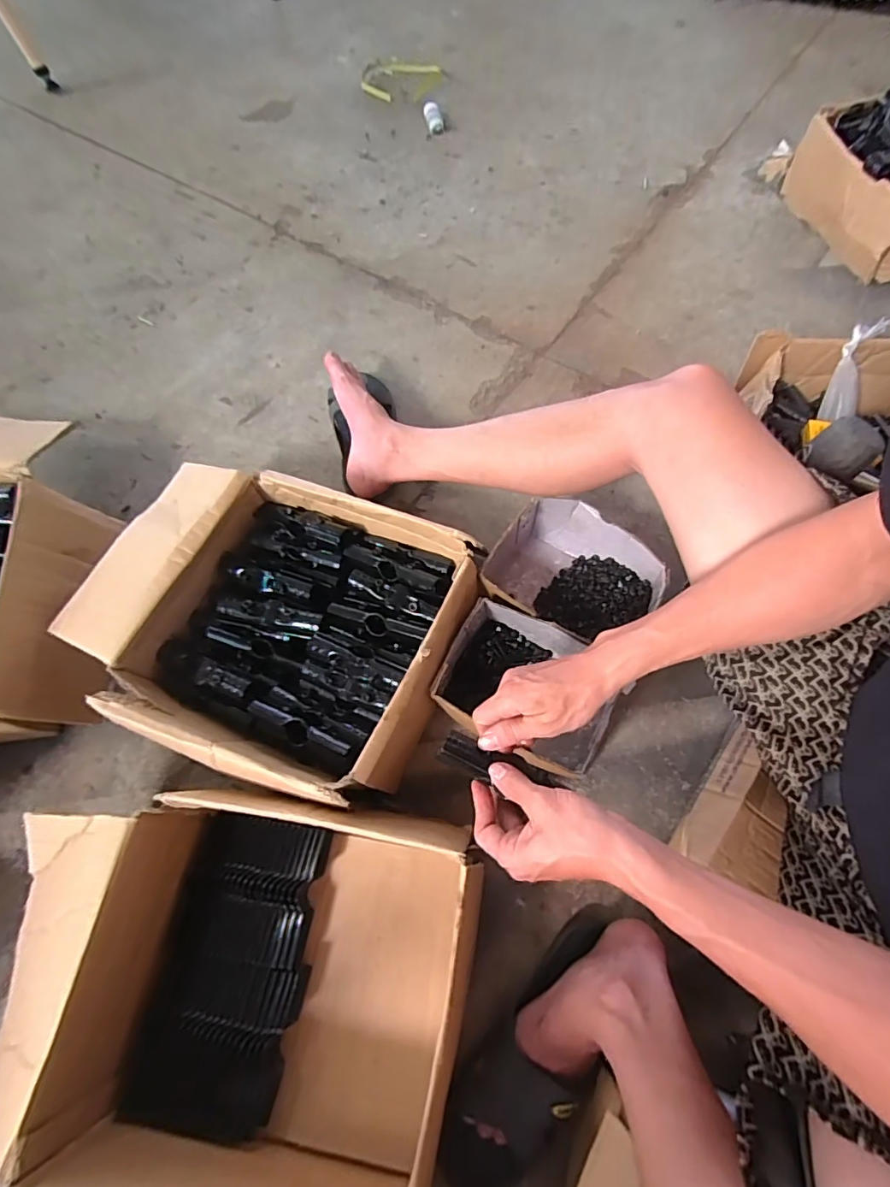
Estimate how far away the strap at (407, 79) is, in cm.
118.5
